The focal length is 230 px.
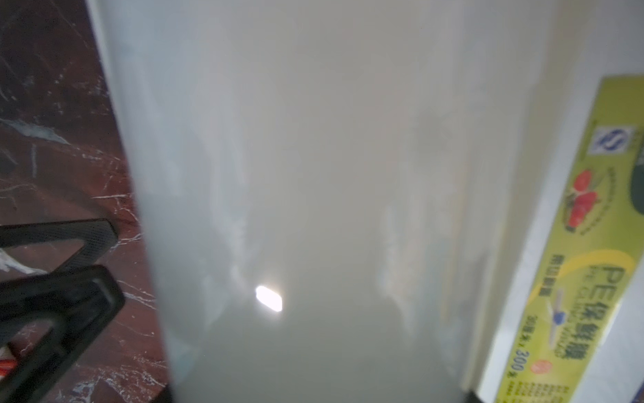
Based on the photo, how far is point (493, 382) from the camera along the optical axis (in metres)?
0.109

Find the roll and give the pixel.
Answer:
(311, 175)

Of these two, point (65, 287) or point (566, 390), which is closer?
point (65, 287)

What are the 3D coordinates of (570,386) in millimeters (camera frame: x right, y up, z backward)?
(107, -74, -104)

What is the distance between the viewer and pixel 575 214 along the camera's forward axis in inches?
3.18

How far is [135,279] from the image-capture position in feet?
0.509

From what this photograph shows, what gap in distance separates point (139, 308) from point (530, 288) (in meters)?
0.227

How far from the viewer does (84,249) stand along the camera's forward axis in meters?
0.129

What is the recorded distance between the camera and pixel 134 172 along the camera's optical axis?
0.419 feet

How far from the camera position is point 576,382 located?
103 millimetres

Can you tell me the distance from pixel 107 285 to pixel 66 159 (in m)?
0.110

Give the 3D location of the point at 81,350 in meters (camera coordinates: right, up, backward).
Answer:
(-0.071, -0.041, -0.066)

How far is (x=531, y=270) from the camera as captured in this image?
0.090 meters

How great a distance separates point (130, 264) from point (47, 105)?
95 millimetres

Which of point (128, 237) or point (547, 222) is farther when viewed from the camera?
point (128, 237)

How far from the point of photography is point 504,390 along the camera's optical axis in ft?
0.357

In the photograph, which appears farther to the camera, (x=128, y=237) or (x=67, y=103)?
(x=128, y=237)

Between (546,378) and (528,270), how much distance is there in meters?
0.052
